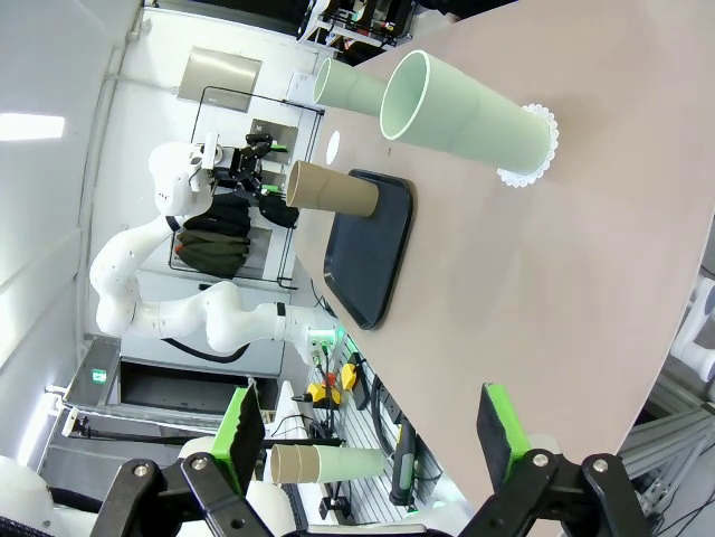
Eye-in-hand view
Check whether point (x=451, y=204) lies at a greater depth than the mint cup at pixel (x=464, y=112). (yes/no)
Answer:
yes
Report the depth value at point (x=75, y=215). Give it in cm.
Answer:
339.6
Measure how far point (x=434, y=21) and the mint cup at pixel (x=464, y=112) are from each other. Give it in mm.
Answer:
2788
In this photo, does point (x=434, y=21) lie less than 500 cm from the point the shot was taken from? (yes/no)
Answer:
yes
